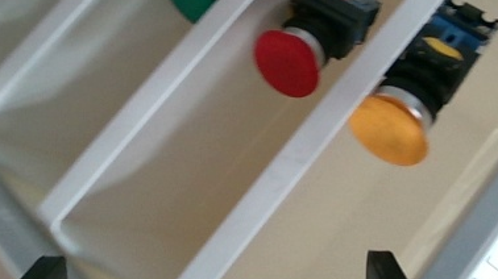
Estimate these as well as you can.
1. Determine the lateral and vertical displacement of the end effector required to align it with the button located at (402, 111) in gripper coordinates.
right 7.3 cm, up 4.2 cm
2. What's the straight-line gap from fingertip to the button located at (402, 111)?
about 9.8 cm
